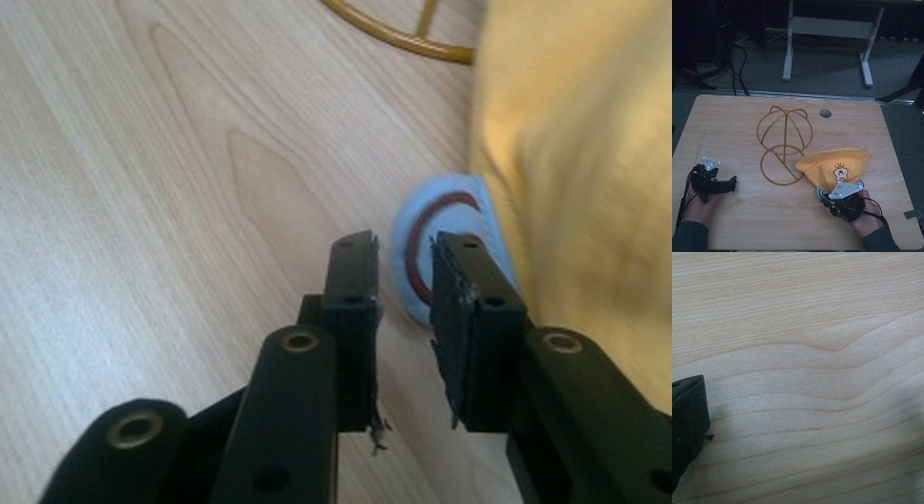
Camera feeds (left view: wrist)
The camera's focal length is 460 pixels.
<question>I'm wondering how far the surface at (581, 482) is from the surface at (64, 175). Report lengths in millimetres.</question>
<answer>Approximately 163 millimetres.</answer>
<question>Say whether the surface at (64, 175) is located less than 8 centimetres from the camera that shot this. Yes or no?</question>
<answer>No</answer>
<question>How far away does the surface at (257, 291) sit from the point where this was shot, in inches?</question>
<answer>I'd say 5.5 inches.</answer>
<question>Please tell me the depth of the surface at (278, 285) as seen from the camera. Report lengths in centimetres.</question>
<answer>The surface at (278, 285) sits about 14.1 centimetres away.</answer>
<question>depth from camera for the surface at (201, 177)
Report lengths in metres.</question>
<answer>Somewhere near 0.154 metres.</answer>
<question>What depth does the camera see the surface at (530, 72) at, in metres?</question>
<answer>0.144 metres, roughly.</answer>
